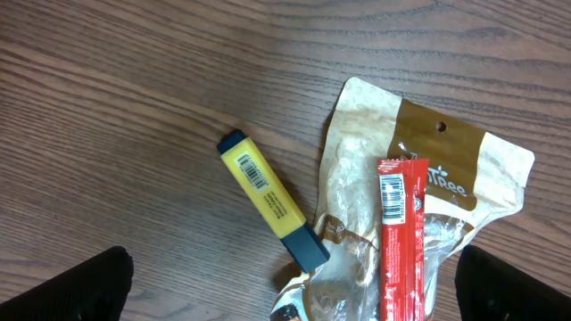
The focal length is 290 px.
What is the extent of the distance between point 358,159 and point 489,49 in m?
0.127

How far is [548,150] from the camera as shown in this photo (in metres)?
0.224

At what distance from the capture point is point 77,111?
0.210m

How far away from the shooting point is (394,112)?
20.9cm

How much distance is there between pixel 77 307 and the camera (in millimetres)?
68

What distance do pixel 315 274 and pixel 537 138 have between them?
0.660ft

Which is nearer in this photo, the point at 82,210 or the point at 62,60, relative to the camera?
the point at 62,60

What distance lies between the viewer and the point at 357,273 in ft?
0.678

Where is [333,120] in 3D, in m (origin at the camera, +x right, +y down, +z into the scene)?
(0.033, -0.029, 0.205)

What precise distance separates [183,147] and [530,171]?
272 millimetres

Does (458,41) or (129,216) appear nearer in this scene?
(458,41)

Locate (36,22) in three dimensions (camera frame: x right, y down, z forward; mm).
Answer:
(-172, -96, 198)

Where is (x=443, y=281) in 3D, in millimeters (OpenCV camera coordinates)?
(134, 102, 245)

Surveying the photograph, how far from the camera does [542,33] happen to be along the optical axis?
0.207 meters

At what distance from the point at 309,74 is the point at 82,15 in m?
0.162

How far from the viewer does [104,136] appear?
214mm

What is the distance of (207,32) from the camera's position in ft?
0.661

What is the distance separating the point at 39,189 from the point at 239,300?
0.595 ft

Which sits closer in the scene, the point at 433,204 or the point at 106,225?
the point at 433,204

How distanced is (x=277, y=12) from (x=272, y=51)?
26 millimetres

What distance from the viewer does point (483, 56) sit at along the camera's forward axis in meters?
0.209
